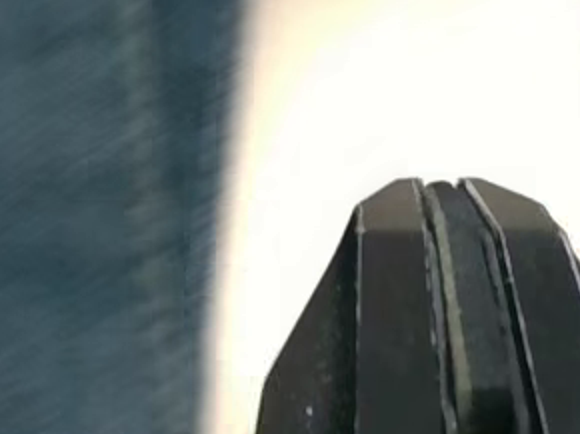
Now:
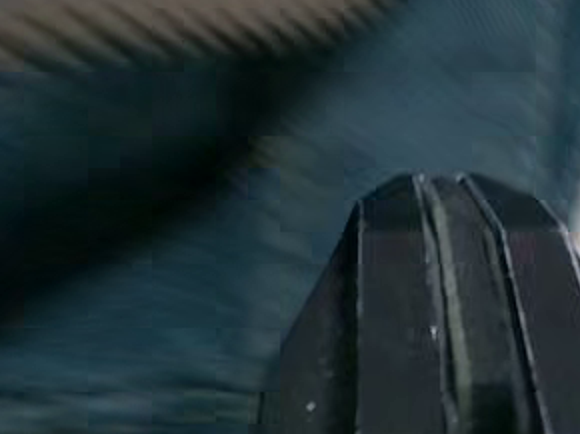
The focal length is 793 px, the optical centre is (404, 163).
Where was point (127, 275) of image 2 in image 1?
out of view
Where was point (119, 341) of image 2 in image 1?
out of view
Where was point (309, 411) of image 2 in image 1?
on the gripper
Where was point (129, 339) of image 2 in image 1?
out of view
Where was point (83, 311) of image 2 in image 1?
out of view
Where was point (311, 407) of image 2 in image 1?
on the gripper
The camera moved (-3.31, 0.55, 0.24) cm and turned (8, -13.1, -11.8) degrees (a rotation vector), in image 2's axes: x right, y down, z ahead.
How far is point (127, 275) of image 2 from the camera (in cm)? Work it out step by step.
Match in image 1: out of view, so can't triangulate
Depth by eye ≈ 9.3 cm
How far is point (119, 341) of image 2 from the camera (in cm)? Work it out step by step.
Match in image 1: out of view, so can't triangulate
Depth by eye ≈ 9.0 cm
